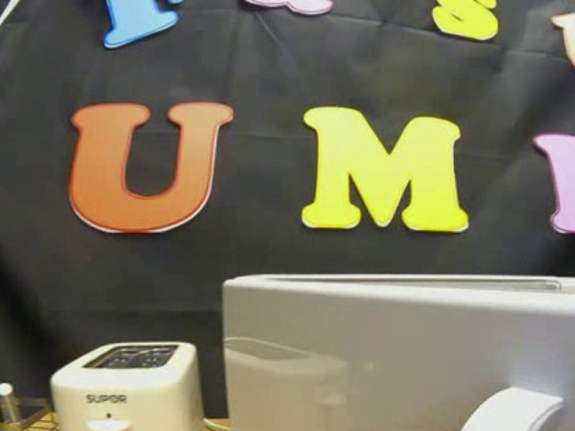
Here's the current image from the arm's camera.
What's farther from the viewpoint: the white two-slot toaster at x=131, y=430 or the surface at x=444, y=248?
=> the surface at x=444, y=248
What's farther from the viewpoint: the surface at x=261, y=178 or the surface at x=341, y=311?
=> the surface at x=261, y=178
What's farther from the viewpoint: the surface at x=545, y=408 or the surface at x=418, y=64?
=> the surface at x=418, y=64
